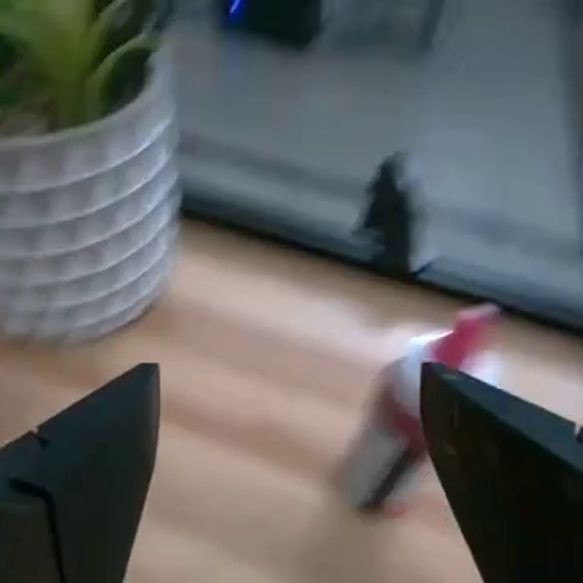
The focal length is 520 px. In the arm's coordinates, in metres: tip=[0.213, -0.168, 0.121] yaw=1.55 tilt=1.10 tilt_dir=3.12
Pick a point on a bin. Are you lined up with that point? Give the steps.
Bin: pixel (36, 193)
Where the gripper would land, going straight down: (269, 570)
Offset right in the picture ≈ -0.092 m
Offset up in the picture ≈ 0.104 m
Picture right, in the arm's axes = (cos(yaw), sin(yaw)) = (cos(1.55), sin(1.55)) = (0.021, 1.000)
Picture up, in the arm's axes = (-sin(yaw), cos(yaw)) = (-1.000, 0.021)
Move = offset right * picture right + offset up * picture up = -0.092 * (0.021, 1.000) + 0.104 * (-1.000, 0.021) = (-0.106, -0.090) m
Target = tip + move = (0.213, -0.168) + (-0.106, -0.090) = (0.107, -0.258) m
Length of the move = sqrt((-0.106)^2 + (-0.090)^2) = 0.139 m
Lined up (within 0.02 m)? 0.139 >= 0.02, so no
